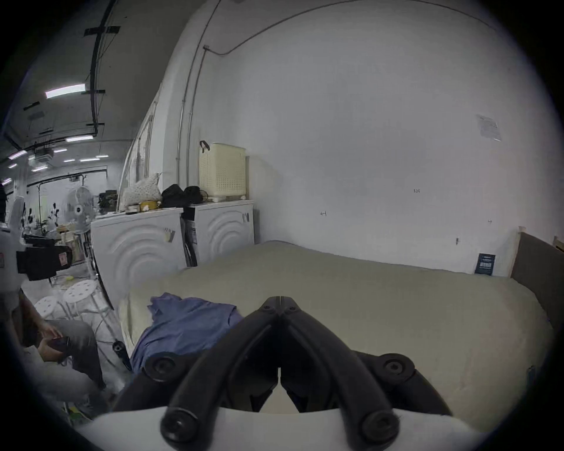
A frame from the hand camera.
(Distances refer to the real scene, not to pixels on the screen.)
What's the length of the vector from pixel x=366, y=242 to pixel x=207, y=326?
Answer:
102.9 centimetres
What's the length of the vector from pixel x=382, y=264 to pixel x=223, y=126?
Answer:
206.2 centimetres
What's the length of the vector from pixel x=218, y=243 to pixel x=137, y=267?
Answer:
58.4 centimetres
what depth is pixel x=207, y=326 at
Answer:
43.2 centimetres
